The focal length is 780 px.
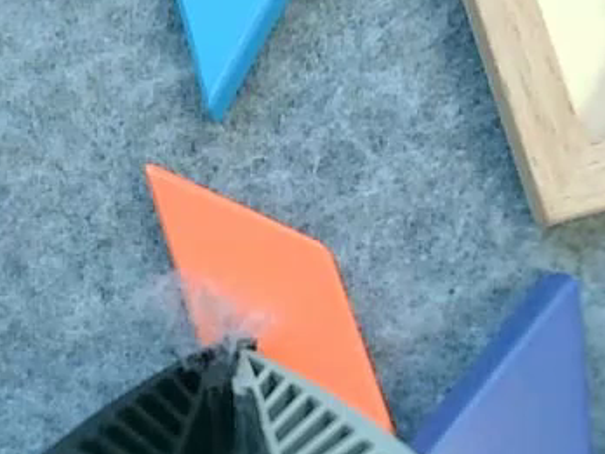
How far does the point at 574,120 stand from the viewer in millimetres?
126

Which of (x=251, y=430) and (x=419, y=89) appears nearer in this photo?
(x=251, y=430)

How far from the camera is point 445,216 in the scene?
0.135 metres

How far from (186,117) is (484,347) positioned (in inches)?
2.57

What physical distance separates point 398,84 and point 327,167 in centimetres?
1.9

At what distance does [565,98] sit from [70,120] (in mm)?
86

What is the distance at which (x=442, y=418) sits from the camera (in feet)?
0.390

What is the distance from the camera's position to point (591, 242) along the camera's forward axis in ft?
0.432

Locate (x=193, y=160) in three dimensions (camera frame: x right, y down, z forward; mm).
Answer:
(-20, -12, 140)

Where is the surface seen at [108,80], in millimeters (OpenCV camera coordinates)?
(-36, -27, 144)

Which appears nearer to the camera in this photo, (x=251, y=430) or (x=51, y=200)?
(x=251, y=430)

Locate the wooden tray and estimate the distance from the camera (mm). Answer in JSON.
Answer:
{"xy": [511, 33], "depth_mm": 128}

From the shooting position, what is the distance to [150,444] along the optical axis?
100 millimetres

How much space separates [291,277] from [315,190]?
0.060 ft

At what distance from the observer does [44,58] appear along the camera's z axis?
0.146m

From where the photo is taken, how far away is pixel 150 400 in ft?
0.355

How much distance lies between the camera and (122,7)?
145 millimetres
